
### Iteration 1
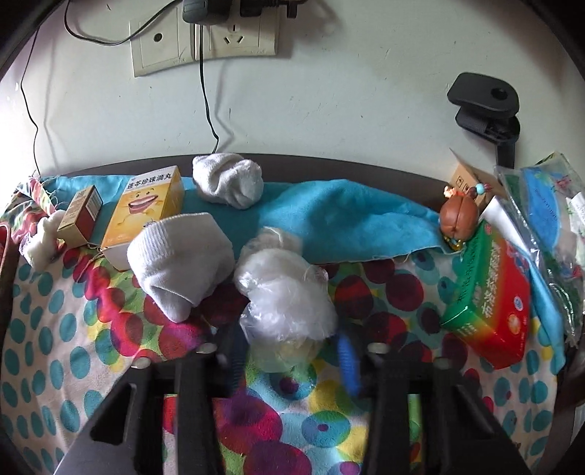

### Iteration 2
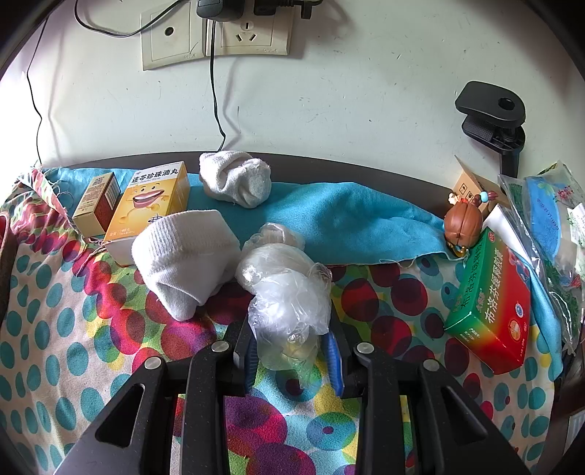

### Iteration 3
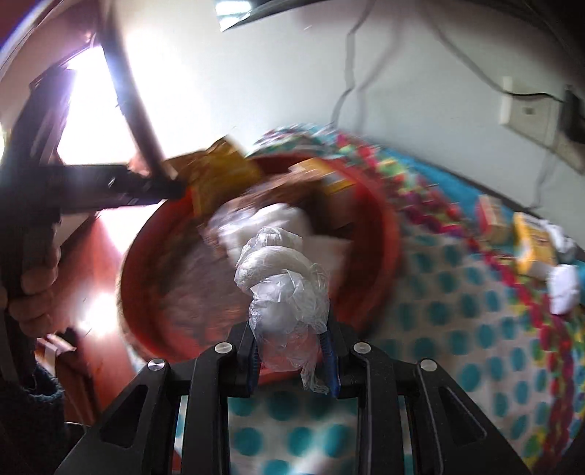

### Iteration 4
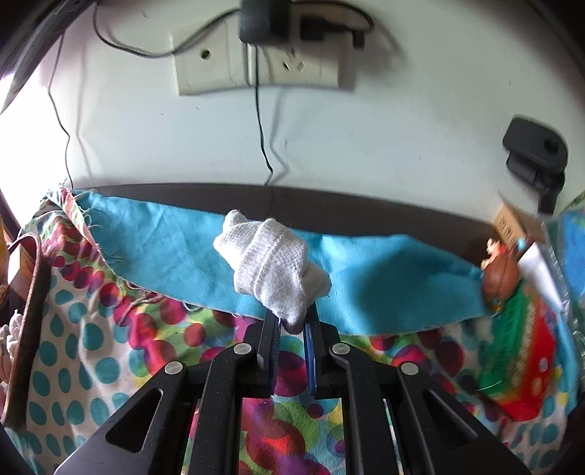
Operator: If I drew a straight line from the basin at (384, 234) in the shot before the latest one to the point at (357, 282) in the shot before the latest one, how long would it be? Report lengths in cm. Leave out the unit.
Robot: 5.0
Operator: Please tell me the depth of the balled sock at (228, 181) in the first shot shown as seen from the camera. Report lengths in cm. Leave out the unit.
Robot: 15.5
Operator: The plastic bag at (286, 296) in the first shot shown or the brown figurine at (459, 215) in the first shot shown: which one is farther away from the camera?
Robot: brown figurine
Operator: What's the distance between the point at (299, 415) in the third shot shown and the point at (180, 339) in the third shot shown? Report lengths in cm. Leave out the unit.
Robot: 12.4
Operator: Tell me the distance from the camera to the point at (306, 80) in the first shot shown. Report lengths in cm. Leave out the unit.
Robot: 18.3
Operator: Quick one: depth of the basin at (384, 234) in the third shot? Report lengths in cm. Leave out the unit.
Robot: 18.6
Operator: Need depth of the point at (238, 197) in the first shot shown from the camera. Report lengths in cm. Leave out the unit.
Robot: 16.7
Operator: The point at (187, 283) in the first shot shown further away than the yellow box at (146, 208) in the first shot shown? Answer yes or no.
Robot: No.
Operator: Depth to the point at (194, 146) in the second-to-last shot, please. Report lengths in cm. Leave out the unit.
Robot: 98.3
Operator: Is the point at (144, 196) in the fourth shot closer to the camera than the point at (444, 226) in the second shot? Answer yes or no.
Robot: No.
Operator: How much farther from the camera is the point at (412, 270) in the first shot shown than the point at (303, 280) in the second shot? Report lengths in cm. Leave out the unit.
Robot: 5.2
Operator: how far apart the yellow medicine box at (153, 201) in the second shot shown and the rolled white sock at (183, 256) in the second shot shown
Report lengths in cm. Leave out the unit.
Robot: 7.4
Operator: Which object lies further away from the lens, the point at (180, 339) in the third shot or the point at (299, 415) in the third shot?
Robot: point at (180, 339) in the third shot
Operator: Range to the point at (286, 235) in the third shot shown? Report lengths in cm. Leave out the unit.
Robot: 12.0
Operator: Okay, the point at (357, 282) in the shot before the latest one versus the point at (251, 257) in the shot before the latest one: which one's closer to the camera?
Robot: point at (251, 257) in the shot before the latest one
